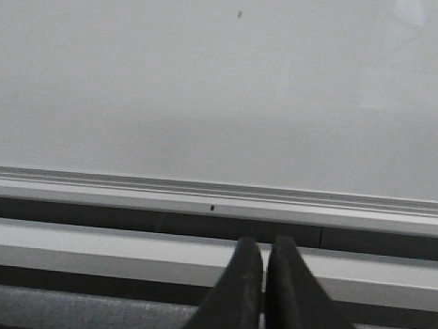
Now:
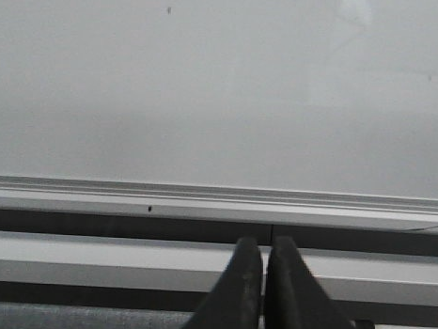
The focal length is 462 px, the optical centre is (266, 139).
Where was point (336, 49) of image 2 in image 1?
[390, 52]
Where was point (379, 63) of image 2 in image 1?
[436, 66]
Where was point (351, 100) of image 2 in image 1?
[406, 105]
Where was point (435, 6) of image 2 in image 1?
out of view
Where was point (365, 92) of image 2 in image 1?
[420, 97]
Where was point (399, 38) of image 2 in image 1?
out of view
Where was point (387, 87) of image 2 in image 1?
out of view
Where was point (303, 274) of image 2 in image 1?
on the gripper
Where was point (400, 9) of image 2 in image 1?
out of view
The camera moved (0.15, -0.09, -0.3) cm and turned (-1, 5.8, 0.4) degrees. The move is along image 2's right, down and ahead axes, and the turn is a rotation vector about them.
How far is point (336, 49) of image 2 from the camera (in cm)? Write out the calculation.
Same point in image 1: (390, 52)
Lens distortion: small
Corrected for the turn = (390, 52) rotated by (1, -5.8, -0.4) degrees = (341, 45)
Disparity in x = 341 − 336 = 5 px, too small to triangulate
Depth ≈ 20.6 cm
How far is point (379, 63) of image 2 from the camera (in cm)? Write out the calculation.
Same point in image 1: (436, 66)
Lens distortion: small
Corrected for the turn = (436, 66) rotated by (1, -5.8, -0.4) degrees = (385, 59)
Disparity in x = 385 − 379 = 6 px, too small to triangulate
Depth ≈ 20.8 cm
